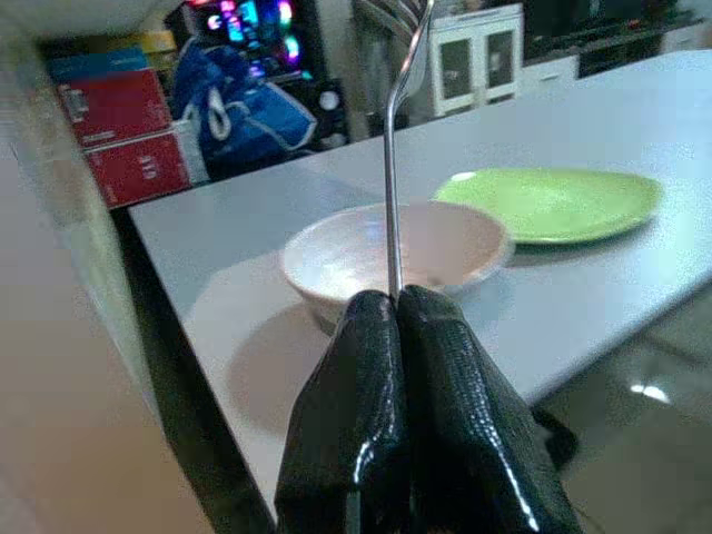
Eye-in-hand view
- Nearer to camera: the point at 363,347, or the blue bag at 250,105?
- The point at 363,347.
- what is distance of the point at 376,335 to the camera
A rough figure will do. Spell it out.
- Seven centimetres.
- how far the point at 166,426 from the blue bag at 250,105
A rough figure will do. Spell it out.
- Seventy-one centimetres.
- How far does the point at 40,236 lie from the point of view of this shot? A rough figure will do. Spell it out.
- Twenty-six centimetres.
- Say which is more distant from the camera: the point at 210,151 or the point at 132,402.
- The point at 210,151.
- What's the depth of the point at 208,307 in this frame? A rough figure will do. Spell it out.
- Forty-two centimetres.
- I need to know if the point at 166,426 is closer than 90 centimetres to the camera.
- Yes.
